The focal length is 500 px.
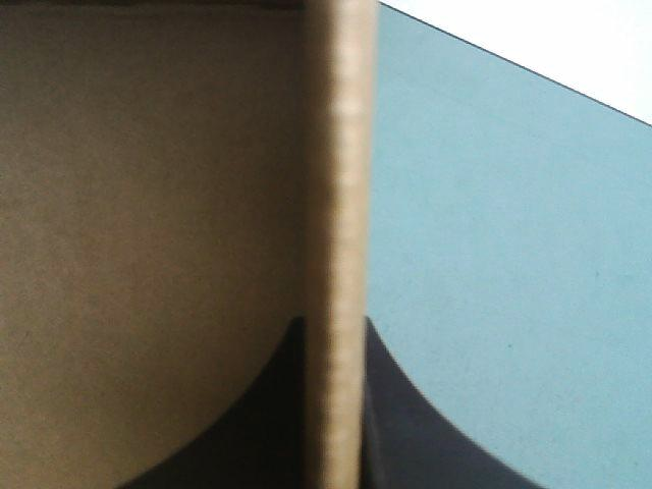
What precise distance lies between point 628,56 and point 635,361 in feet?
0.802

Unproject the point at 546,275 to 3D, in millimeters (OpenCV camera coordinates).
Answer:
(157, 39, 359)

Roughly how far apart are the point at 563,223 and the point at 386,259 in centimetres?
13.8

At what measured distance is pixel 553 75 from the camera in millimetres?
406

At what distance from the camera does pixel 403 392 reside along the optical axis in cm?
8.6

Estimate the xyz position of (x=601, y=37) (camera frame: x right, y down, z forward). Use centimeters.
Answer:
(22.7, -15.1, 41.8)

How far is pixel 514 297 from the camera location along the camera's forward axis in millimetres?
352

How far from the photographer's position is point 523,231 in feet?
1.204

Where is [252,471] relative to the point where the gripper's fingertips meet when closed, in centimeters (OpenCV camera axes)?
(-1.0, -0.2, -6.1)

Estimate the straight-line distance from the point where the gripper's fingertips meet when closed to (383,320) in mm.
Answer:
218

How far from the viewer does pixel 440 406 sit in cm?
32.4

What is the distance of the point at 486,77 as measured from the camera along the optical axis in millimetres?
401

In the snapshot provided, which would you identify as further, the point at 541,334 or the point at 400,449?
the point at 541,334

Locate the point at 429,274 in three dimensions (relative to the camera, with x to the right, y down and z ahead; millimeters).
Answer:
(72, 37, 348)

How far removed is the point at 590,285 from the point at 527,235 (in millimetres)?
56

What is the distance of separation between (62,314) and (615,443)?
341mm

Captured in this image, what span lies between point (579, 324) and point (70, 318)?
12.55 inches

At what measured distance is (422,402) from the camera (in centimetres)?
8.4

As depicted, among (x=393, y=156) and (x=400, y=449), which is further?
(x=393, y=156)

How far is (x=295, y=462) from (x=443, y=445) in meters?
0.021

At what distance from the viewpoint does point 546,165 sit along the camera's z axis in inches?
15.15

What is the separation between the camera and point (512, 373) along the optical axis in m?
0.337

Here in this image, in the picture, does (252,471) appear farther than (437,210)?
No

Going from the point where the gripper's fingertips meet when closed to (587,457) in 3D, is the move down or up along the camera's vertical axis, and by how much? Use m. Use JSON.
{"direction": "down", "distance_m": 0.121}

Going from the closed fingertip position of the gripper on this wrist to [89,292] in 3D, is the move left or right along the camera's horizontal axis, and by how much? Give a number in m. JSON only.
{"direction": "left", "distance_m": 0.086}
